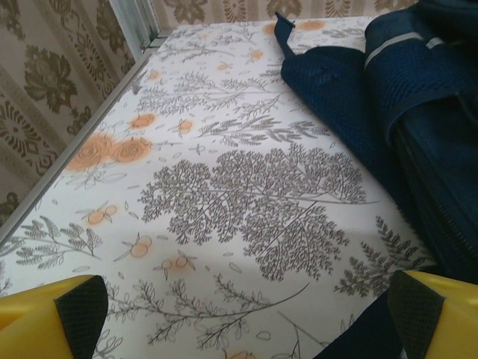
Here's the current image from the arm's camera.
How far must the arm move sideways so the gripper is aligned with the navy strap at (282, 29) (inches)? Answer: 1.8 right
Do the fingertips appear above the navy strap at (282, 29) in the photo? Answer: no
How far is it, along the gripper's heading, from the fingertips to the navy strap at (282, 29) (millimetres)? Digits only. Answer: 308
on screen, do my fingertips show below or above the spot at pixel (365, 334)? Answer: above
